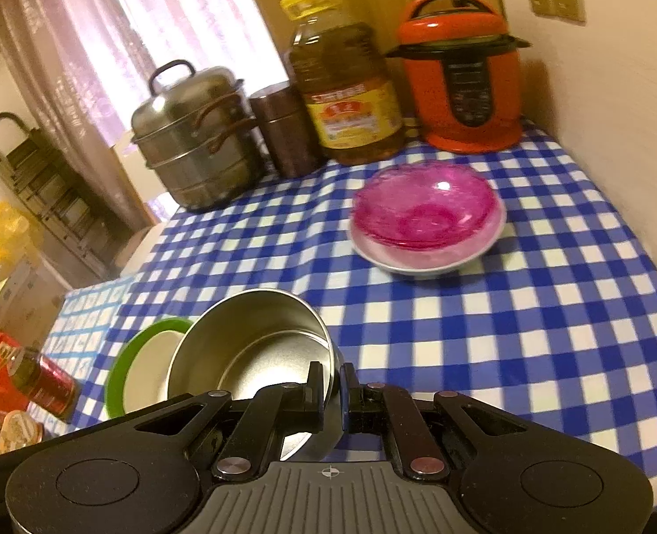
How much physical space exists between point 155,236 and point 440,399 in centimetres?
173.5

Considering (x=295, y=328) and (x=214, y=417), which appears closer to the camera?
(x=214, y=417)

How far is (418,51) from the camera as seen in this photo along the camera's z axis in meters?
0.44

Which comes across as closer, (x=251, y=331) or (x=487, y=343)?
(x=251, y=331)

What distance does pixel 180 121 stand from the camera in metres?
0.56

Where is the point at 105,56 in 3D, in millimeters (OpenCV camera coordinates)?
(-1228, -1202, 1237)

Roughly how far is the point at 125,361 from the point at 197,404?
1.122 ft

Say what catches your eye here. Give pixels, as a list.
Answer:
- red can (49, 381)

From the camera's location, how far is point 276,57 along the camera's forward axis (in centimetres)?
136.1

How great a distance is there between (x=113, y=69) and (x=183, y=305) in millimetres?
1719

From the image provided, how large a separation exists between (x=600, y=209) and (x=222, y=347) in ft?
1.63

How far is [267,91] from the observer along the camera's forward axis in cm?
59.6

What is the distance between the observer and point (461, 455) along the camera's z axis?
0.06m

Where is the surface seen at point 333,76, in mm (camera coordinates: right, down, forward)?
(8, -326, 498)

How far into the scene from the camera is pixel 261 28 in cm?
125.0

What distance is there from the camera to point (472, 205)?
39.6 cm

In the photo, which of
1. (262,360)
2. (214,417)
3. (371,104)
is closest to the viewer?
(214,417)

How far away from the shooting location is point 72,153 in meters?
1.69
